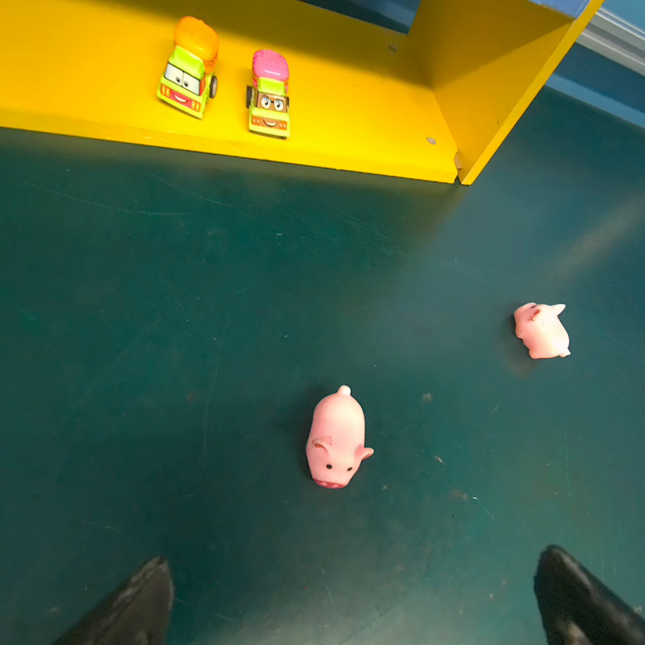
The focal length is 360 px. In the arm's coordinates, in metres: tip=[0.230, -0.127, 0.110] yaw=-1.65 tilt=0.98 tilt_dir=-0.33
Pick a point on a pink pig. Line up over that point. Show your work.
Pink pig: at (338, 440)
Going straight down, the gripper lands at: (277, 565)
Gap right in the image ~ 0.022 m
Gap up in the image ~ 0.052 m
Image right, in the arm's axes = (cos(yaw), sin(yaw)) = (cos(-1.65), sin(-1.65)) = (-0.079, -0.997)
Image up, in the arm's axes = (-sin(yaw), cos(yaw)) = (0.997, -0.079)
Move = gap right * image right + gap up * image up = 0.022 * (-0.079, -0.997) + 0.052 * (0.997, -0.079) = (0.050, -0.026) m
Target = tip + move = (0.230, -0.127) + (0.050, -0.026) = (0.280, -0.153) m
Distance to move = sqrt(0.050**2 + (-0.026)**2) = 0.056 m
Lined up before the move (within 0.02 m)? 0.056 >= 0.02, so no
